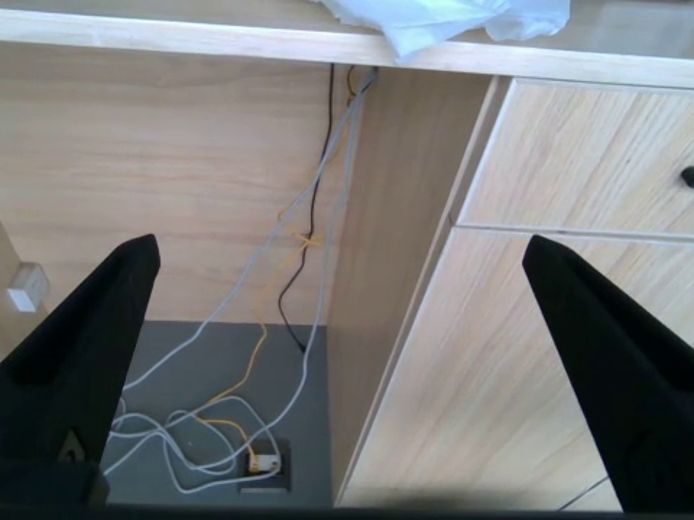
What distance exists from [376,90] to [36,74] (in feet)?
1.87

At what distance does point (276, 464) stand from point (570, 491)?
0.57 meters

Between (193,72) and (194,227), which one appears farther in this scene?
(194,227)

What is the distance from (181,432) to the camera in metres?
1.08

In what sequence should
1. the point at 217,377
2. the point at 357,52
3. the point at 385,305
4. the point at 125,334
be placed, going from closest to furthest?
the point at 125,334 < the point at 357,52 < the point at 385,305 < the point at 217,377

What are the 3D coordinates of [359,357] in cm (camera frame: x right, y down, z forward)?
(2.0, 15.7, 78.5)

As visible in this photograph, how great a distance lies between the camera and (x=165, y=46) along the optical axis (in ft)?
0.93

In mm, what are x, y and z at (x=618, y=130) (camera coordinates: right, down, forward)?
(182, -87, 344)

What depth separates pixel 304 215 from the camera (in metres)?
1.04

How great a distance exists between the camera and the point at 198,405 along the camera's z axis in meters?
1.12

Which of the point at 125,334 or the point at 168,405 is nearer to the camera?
the point at 125,334

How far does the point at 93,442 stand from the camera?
0.295 feet

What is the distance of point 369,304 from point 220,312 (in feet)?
2.12

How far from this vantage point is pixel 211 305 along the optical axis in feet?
4.05

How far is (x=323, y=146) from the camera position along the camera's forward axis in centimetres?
92.1

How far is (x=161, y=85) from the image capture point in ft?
2.70

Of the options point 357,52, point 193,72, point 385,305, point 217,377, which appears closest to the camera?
point 357,52

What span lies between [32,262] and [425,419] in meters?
0.97

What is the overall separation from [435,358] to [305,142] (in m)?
0.52

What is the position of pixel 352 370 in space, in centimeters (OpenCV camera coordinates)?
(1.0, 19.2, 84.6)

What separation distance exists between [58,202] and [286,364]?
63.4cm

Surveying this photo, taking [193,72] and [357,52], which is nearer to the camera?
[357,52]

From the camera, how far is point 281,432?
1112 mm
